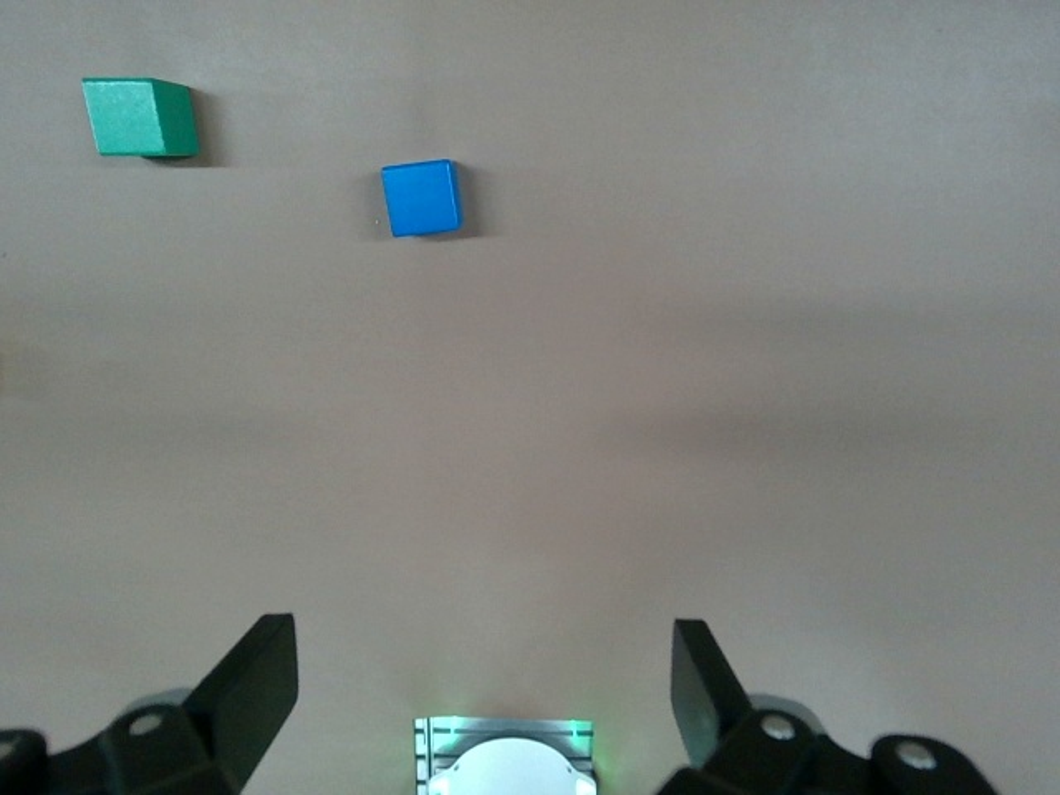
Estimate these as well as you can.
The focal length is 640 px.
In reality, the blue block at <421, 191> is 5 centimetres wide.
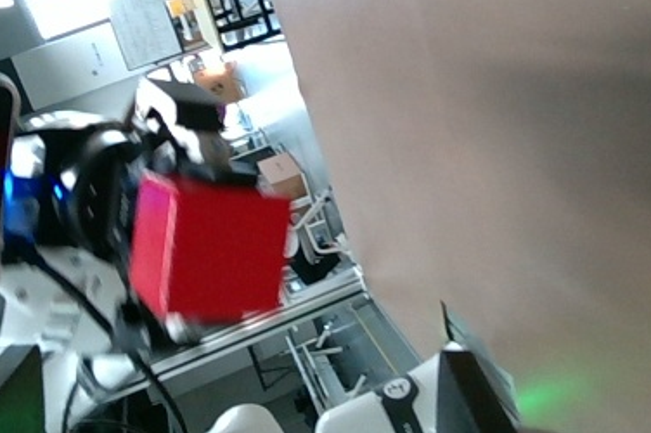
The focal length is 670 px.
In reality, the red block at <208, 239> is 6 centimetres wide.
